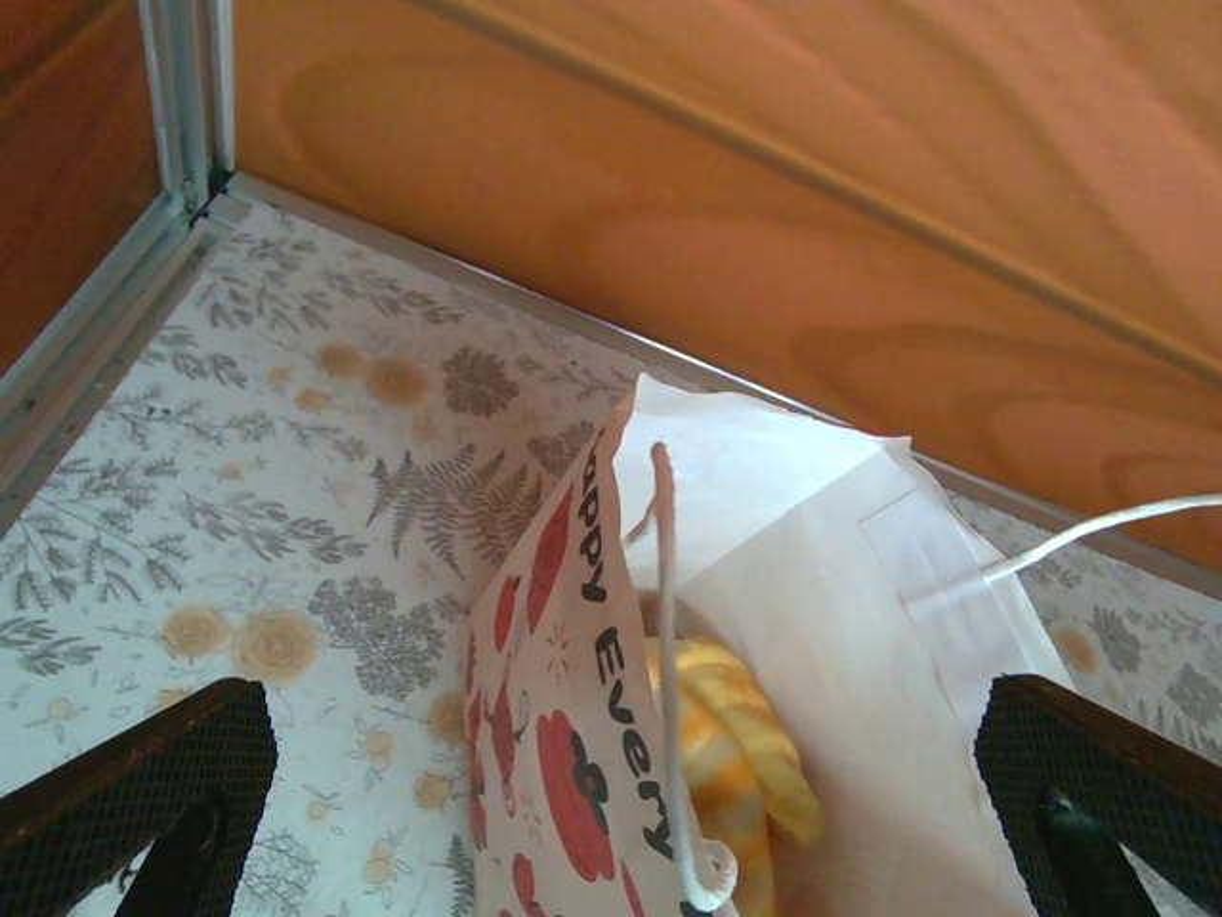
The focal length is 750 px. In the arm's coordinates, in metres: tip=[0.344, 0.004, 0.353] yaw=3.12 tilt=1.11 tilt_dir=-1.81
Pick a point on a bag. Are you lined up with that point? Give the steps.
Bag: at (821, 545)
Spot straight below the gripper: (344, 894)
Offset right in the image ≈ 0.159 m
Offset up in the image ≈ 0.127 m
Image right, in the arm's axes = (cos(yaw), sin(yaw)) = (cos(3.12), sin(3.12)) = (-1.000, 0.022)
Image up, in the arm's axes = (-sin(yaw), cos(yaw)) = (-0.022, -1.000)
Move = offset right × image right + offset up × image up = 0.159 × (-1.000, 0.022) + 0.127 × (-0.022, -1.000) = (-0.162, -0.124) m
Target = tip + move = (0.344, 0.004) + (-0.162, -0.124) = (0.182, -0.120) m
Distance to move = √((-0.162)² + (-0.124)²) = 0.204 m
Lined up (within 0.02 m)? 0.204 ≥ 0.02, so no
